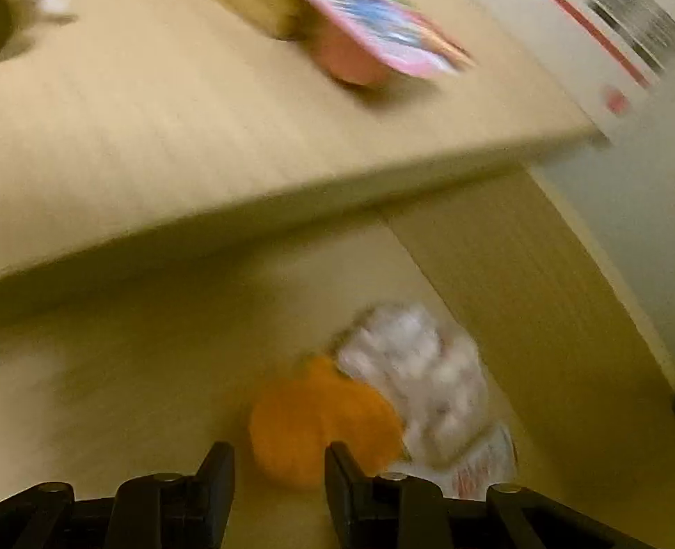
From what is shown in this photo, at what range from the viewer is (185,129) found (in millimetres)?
79

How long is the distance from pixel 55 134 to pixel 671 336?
0.871ft

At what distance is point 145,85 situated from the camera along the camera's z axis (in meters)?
0.081

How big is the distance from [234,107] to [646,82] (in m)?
0.201

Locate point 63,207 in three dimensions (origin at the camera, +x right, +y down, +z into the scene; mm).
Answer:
(-37, -10, 64)

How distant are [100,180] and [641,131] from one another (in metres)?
0.229

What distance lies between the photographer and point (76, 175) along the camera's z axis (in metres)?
0.066

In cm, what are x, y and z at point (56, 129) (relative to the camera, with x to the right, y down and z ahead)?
(-4.1, -2.3, 6.7)

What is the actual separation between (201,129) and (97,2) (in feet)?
0.147

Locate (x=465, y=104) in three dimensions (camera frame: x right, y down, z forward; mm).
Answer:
(36, -47, 135)

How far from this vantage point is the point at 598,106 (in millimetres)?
215

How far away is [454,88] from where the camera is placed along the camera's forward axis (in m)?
0.138

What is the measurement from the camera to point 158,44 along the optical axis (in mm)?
89

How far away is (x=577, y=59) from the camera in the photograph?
8.40 inches

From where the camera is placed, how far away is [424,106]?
0.123 meters

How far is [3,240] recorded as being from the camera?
0.059m
